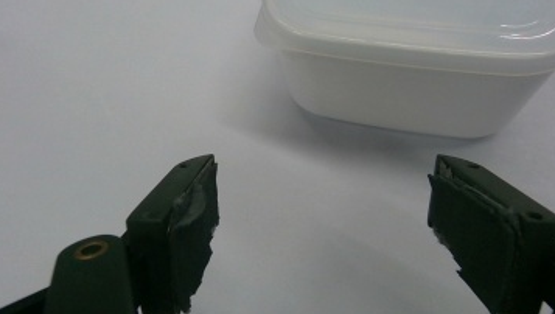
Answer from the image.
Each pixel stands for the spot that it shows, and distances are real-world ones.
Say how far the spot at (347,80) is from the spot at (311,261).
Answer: Straight-line distance, the spot at (347,80) to the spot at (311,261): 3.2 in.
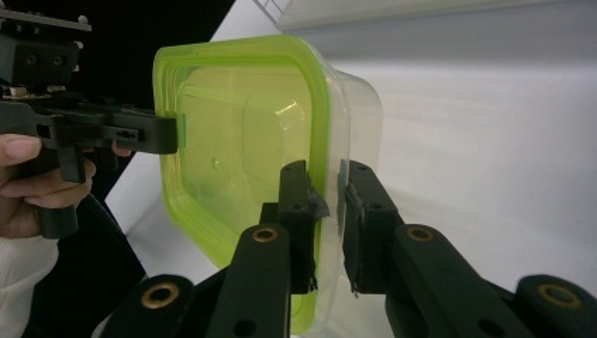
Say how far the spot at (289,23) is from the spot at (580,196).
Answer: Straight-line distance, the spot at (289,23) to the spot at (580,196): 12.0 in.
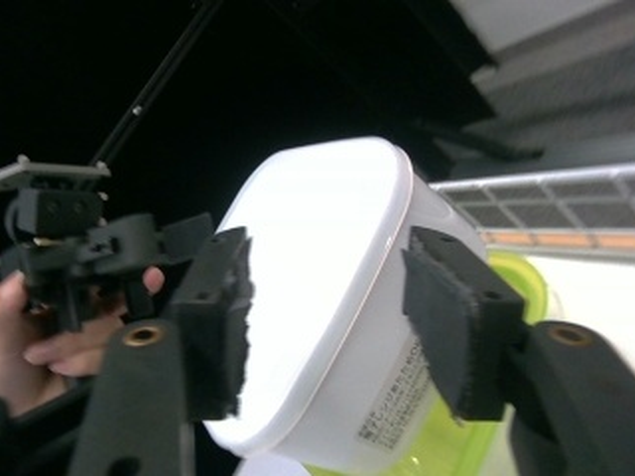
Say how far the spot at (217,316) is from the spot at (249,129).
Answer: Straight-line distance, the spot at (217,316) to the spot at (249,129): 48.3 in.
